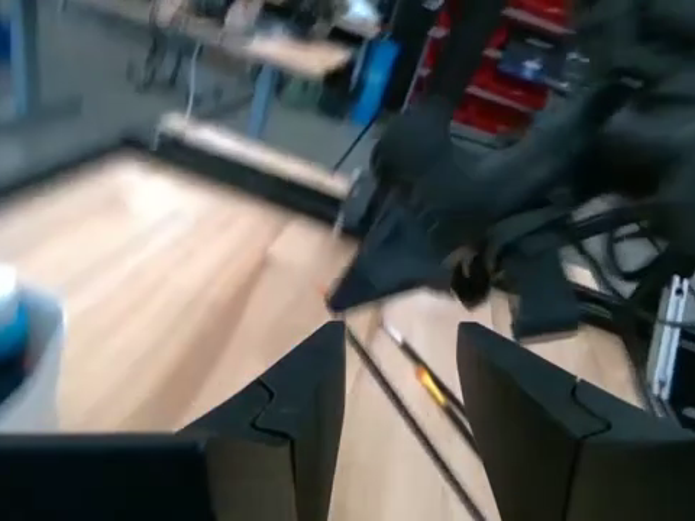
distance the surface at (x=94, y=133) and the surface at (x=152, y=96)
Approx. 0.819 metres.
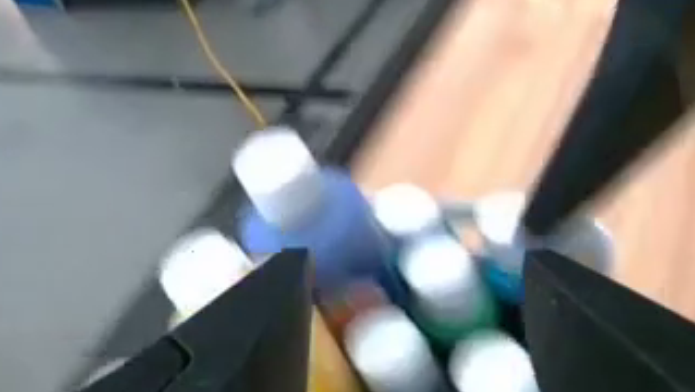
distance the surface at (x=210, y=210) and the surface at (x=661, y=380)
Approx. 1.894 metres.
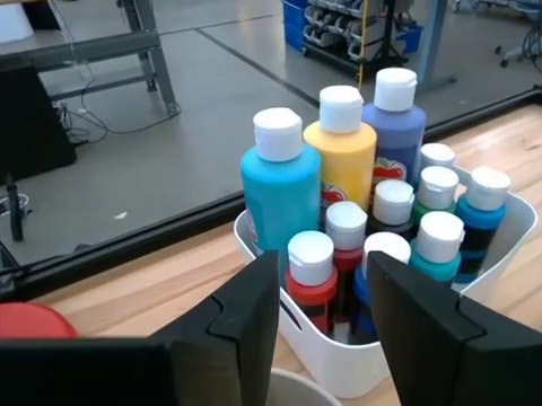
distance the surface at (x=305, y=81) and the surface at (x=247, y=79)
Approx. 0.482 metres.
